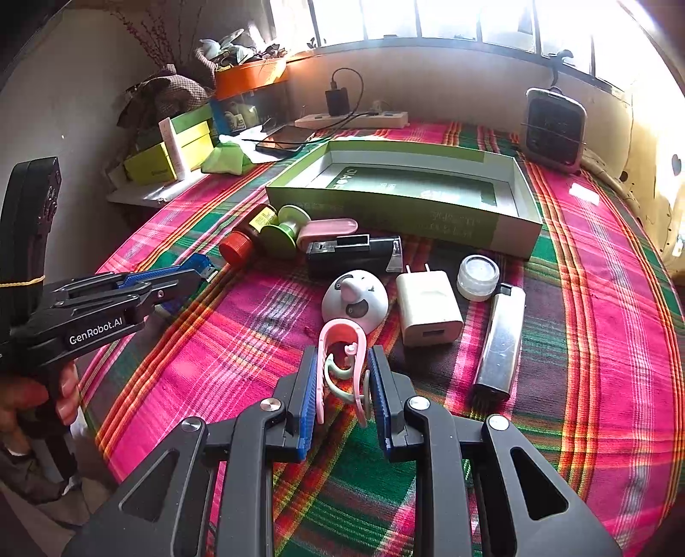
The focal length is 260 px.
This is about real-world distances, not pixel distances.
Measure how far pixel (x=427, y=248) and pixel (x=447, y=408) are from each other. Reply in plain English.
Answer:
I'd say 12.3cm.
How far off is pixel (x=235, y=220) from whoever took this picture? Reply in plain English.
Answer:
Roughly 27.5cm.
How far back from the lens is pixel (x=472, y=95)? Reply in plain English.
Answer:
Approximately 42.2cm.
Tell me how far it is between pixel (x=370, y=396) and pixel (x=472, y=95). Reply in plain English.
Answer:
It's about 64.3cm.
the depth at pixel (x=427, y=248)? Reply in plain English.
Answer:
The depth is 19.7cm.
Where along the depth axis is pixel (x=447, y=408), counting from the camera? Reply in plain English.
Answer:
Roughly 11.5cm from the viewpoint.
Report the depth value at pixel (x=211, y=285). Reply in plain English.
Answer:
About 20.5cm.
